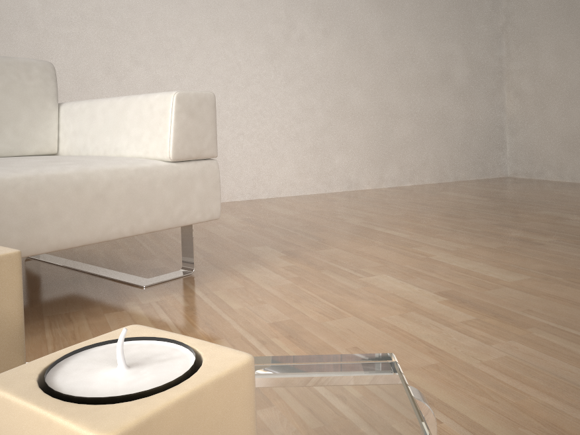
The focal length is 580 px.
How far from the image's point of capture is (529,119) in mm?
4347

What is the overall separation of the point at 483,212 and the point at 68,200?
2138 millimetres

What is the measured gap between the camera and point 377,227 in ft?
8.59

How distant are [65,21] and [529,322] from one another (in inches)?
111

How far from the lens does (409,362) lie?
118 centimetres

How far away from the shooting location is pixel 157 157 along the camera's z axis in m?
1.64

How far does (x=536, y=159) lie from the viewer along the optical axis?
434 cm

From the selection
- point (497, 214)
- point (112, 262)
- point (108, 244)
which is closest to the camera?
point (112, 262)

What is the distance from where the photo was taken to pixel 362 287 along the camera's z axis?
169 centimetres

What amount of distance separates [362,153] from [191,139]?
251cm

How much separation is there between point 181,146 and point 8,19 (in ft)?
6.57

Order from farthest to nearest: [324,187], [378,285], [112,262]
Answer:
1. [324,187]
2. [112,262]
3. [378,285]

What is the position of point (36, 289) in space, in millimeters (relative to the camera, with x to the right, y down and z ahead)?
(-763, 214, 1771)

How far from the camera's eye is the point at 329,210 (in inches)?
124

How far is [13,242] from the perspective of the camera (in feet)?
4.24

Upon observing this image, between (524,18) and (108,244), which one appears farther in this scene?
(524,18)

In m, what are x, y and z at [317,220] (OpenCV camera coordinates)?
(0.13, 0.01, 2.84)

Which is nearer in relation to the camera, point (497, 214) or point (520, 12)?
point (497, 214)

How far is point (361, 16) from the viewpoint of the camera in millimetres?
3887

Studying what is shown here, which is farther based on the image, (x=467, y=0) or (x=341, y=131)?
(x=467, y=0)

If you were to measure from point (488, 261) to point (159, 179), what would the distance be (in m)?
1.10

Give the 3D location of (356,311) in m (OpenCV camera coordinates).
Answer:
(0.16, 0.23, 1.49)

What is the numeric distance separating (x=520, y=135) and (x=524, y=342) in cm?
354
